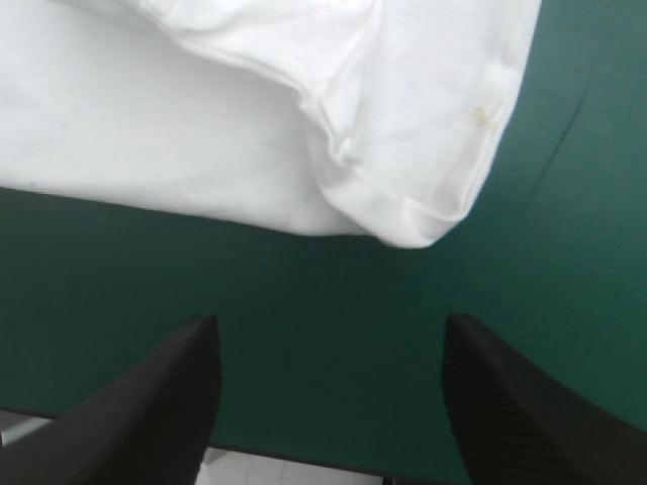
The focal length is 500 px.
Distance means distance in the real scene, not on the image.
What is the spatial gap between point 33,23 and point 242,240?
95 millimetres

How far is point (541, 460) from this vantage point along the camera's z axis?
72 mm

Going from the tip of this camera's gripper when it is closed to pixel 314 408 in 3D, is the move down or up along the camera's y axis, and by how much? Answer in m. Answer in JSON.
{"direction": "down", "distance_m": 0.040}

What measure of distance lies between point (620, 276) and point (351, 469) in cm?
12.2

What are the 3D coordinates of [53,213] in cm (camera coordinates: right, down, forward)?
(-9.6, -0.2, 17.9)

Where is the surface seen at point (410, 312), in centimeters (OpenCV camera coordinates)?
(3.1, 3.3, 17.6)

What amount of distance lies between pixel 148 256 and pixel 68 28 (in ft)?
0.257

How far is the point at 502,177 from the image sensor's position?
159 mm

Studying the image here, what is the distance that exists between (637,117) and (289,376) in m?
0.144

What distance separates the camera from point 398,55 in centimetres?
15.0

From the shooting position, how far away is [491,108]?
0.151 metres

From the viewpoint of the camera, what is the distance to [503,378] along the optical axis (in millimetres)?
88

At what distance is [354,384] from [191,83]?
12.1 cm

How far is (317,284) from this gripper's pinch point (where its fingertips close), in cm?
5.5

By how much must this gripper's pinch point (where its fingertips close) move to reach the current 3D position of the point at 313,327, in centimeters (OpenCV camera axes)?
(-0.4, 0.8, 6.0)

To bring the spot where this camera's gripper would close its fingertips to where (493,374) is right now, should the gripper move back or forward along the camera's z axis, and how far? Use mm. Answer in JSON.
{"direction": "back", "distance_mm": 32}

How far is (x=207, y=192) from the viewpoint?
0.549ft

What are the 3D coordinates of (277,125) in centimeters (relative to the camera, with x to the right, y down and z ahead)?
(-1.4, -3.0, 16.0)

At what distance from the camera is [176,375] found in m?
0.092

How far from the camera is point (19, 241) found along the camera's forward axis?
18.4cm

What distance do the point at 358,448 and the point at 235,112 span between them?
134mm

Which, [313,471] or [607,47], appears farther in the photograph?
[313,471]

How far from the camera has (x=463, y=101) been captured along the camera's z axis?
0.151 m
